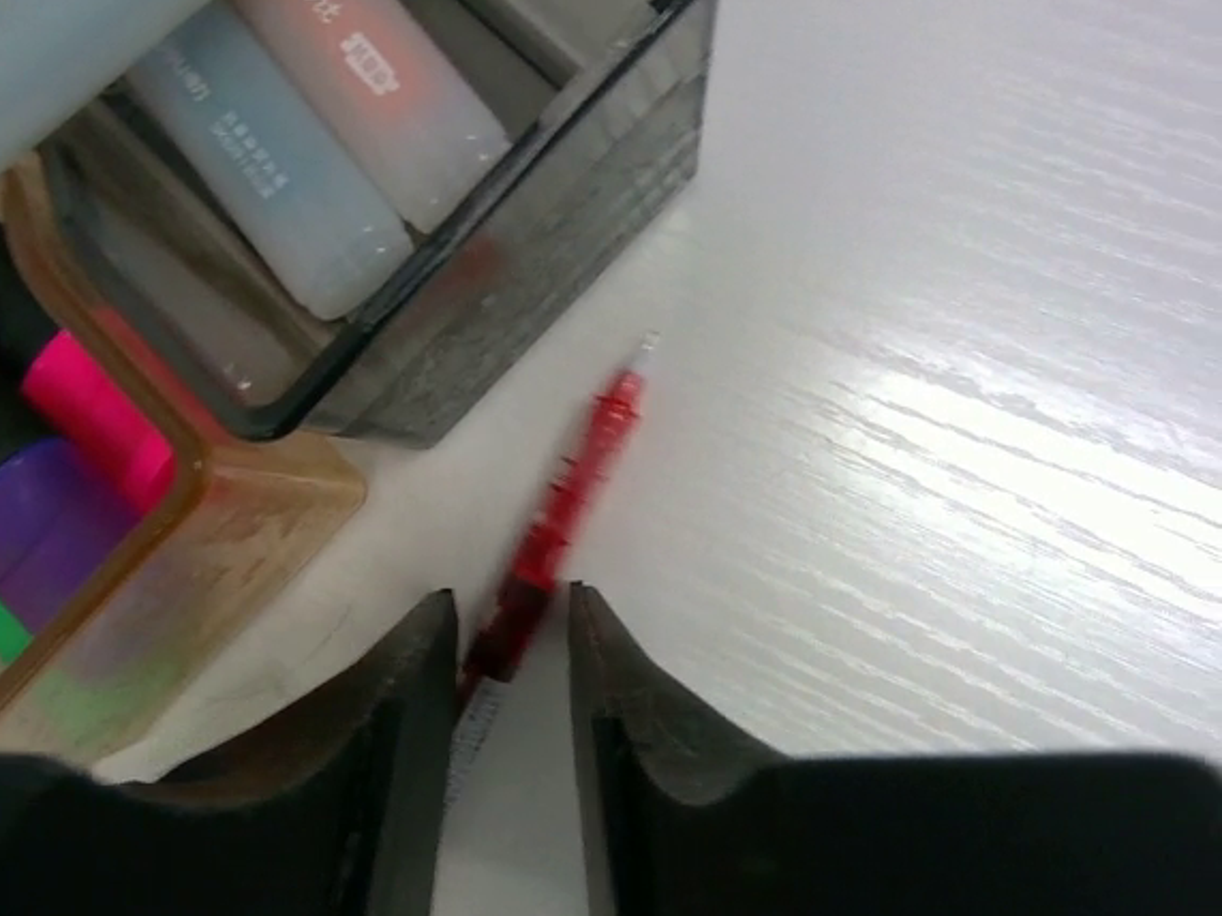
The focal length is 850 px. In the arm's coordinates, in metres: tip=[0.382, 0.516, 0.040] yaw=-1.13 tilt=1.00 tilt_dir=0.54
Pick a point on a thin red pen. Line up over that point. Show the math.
Thin red pen: pixel (581, 474)
Where the gripper would land: (515, 609)
Error right in the image ≈ 0.012 m
Error up in the image ≈ 0.024 m
Image right, in the arm's axes = (cos(yaw), sin(yaw)) = (cos(-1.13), sin(-1.13)) = (0.427, -0.904)
Image up, in the arm's axes = (-sin(yaw), cos(yaw)) = (0.904, 0.427)
Move = error right * image right + error up * image up = 0.012 * (0.427, -0.904) + 0.024 * (0.904, 0.427) = (0.027, -0.001) m
New position = tip + move = (0.382, 0.516) + (0.027, -0.001) = (0.409, 0.515) m
Distance to move = sqrt(0.027^2 + (-0.001)^2) = 0.027 m
Lined up before the move (within 0.02 m)? 0.027 >= 0.02, so no
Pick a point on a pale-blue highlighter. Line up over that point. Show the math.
Pale-blue highlighter: pixel (270, 163)
Where the gripper would land: (515, 609)
Error right in the image ≈ -0.040 m
Error up in the image ≈ 0.079 m
Image right, in the arm's axes = (cos(yaw), sin(yaw)) = (cos(-1.13), sin(-1.13)) = (0.427, -0.904)
Image up, in the arm's axes = (-sin(yaw), cos(yaw)) = (0.904, 0.427)
Move = error right * image right + error up * image up = -0.040 * (0.427, -0.904) + 0.079 * (0.904, 0.427) = (0.054, 0.070) m
New position = tip + move = (0.382, 0.516) + (0.054, 0.070) = (0.436, 0.586) m
Distance to move = sqrt(0.054^2 + 0.070^2) = 0.088 m
Lined up before the move (within 0.02 m)? 0.088 >= 0.02, so no
